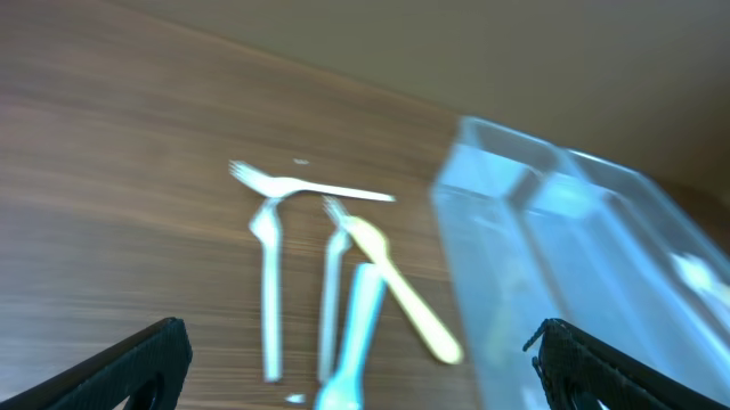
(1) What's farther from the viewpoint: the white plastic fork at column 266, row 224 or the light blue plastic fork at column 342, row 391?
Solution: The white plastic fork
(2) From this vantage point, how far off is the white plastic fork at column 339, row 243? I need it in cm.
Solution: 33.5 centimeters
